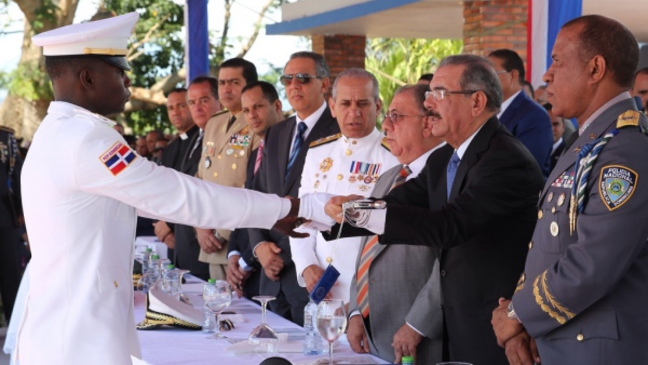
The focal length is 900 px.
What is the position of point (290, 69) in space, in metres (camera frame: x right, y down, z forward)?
(-0.19, -0.66, 5.29)

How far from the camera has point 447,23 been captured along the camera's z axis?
13219 mm

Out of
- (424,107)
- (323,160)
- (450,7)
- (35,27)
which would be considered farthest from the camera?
(35,27)

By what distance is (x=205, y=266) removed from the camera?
657cm

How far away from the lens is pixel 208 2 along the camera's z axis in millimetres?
9289

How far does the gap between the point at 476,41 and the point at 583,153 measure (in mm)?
7556

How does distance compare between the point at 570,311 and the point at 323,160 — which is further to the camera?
the point at 323,160

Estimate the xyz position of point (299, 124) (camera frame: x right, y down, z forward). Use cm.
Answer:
(-14, -33, 518)

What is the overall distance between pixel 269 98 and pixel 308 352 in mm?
2881

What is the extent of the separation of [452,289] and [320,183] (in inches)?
56.1

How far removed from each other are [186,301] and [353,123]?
119cm

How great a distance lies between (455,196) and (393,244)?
0.45 m

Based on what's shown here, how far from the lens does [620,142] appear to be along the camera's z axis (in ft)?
8.33

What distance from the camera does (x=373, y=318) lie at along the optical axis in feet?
11.7

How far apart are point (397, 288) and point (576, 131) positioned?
105 centimetres

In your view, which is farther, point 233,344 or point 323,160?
point 323,160

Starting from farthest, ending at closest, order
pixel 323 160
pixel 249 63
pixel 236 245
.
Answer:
pixel 249 63
pixel 236 245
pixel 323 160

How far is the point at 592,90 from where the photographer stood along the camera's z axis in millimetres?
2707

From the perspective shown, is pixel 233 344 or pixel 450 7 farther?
pixel 450 7

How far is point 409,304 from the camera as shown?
142 inches

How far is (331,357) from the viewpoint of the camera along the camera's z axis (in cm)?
289

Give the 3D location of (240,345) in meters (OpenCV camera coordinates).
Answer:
(-0.31, 0.59, 3.29)

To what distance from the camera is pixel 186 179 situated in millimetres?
2613
